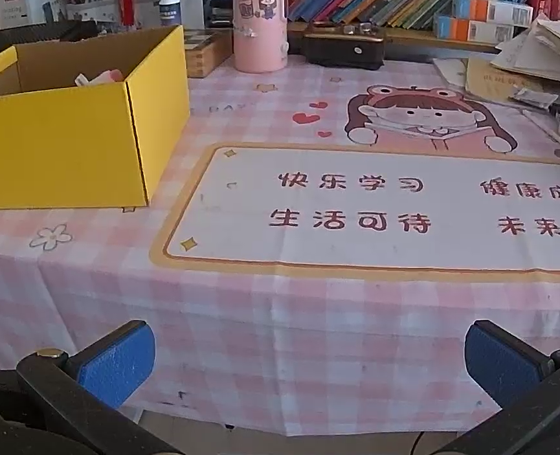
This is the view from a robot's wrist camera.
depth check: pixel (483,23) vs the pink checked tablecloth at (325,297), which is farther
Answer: pixel (483,23)
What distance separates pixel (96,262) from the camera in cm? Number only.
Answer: 36.2
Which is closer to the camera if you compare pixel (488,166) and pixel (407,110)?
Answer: pixel (488,166)
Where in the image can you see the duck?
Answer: Not in view.
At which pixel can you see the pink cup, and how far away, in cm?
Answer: (259,20), 67.8 cm
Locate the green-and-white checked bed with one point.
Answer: Not in this picture.
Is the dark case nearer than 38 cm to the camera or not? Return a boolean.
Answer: False
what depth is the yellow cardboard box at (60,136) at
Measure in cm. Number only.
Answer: 37.9
